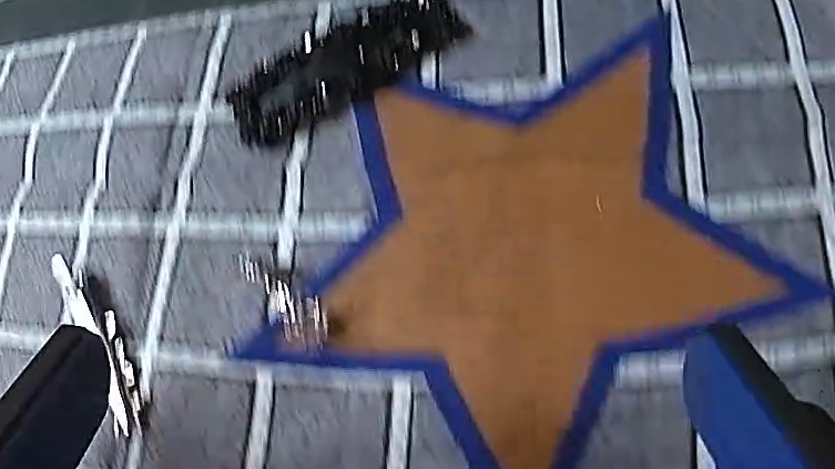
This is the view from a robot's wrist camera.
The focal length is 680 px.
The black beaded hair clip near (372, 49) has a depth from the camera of 22.0 centimetres.
